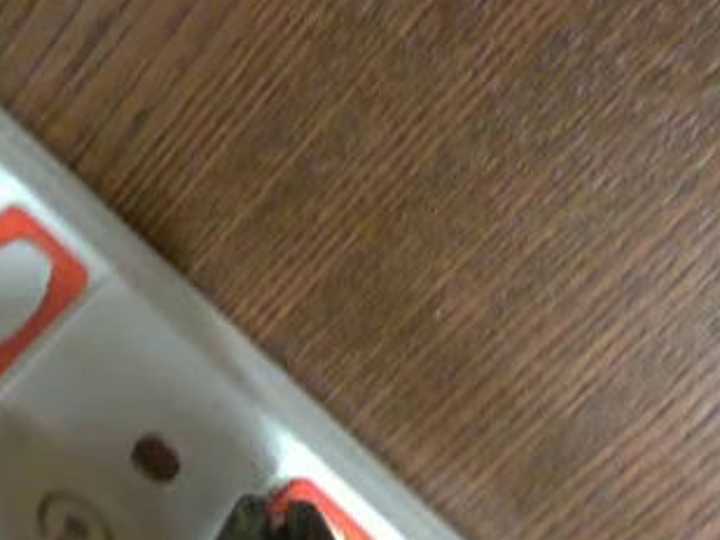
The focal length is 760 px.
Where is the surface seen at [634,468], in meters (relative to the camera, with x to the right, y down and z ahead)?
(0.041, 0.030, 0.120)

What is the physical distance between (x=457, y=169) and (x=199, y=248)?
0.04m

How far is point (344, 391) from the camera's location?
123mm

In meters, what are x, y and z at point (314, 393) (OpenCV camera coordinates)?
(-0.008, 0.020, 0.123)

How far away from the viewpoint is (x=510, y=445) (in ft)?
0.40

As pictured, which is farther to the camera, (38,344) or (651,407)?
(651,407)

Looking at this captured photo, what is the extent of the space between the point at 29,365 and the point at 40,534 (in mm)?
26

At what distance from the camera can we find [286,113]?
118 millimetres

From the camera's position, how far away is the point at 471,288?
4.67 inches

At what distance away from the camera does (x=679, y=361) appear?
0.12 metres

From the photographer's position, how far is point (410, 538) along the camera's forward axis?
0.10 meters

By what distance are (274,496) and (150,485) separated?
0.054 ft

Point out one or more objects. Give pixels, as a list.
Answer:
- red switch (335, 517)

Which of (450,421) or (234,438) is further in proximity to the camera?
(450,421)

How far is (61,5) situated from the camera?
0.388 feet

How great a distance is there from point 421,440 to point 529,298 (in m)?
0.03

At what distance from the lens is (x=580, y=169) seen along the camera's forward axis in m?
0.12
